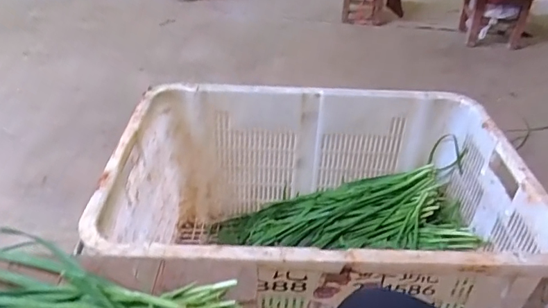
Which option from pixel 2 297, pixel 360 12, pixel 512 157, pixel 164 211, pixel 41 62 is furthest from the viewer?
pixel 360 12

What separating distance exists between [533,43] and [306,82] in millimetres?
989

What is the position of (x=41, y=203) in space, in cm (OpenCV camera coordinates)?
(-58.4, 12.4, 117.4)

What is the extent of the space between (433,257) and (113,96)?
4.380 feet

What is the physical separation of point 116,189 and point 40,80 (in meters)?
1.173

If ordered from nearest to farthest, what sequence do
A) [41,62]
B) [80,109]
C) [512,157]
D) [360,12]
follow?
[512,157], [80,109], [41,62], [360,12]

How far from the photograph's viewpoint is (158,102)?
0.936 meters

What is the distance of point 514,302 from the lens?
68.3cm

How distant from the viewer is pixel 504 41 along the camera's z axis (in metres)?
2.004

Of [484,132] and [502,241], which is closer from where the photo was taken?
[502,241]

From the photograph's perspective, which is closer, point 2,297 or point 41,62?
point 2,297

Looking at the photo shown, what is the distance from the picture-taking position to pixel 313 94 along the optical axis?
954mm

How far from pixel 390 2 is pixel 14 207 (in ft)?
5.692

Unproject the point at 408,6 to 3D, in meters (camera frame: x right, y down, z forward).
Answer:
(0.668, -0.730, 2.315)

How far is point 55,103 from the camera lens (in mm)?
1564

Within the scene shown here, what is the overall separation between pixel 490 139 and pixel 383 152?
0.754 ft

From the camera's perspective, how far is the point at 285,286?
64.9cm

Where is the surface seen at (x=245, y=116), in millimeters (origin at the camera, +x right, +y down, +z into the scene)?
(-61, -80, 989)

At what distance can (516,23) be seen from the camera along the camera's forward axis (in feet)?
6.489

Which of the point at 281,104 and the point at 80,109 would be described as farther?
the point at 80,109

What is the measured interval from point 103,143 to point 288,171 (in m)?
0.626

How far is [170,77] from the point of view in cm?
182.5

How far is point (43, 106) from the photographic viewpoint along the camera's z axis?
154.3 cm
